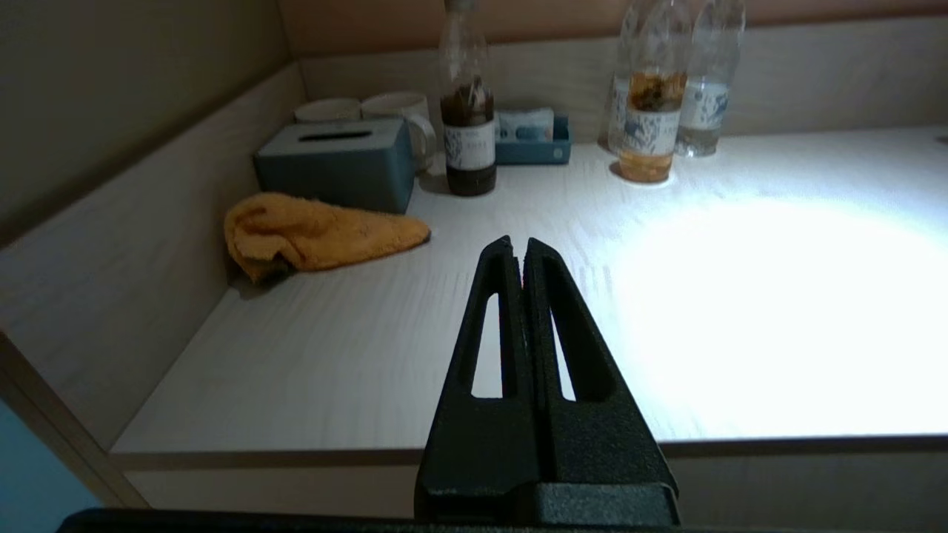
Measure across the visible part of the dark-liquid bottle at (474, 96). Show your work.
Real size ≈ 6.0 cm
Edges: (442, 98), (493, 96)
Size in pixels = √((493 − 442)² + (98 − 96)²) = 51 px
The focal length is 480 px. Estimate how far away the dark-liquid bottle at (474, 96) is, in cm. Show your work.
Distance = focal length × real size ÷ size in pixels = 480 × 6.0 ÷ 51 = 56.5 cm
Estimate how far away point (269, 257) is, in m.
0.45
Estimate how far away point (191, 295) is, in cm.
42.6
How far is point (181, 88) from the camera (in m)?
0.44
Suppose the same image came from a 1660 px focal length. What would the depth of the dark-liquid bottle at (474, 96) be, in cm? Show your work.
Distance = focal length × real size ÷ size in pixels = 1660 × 6.0 ÷ 51 = 195.3 cm
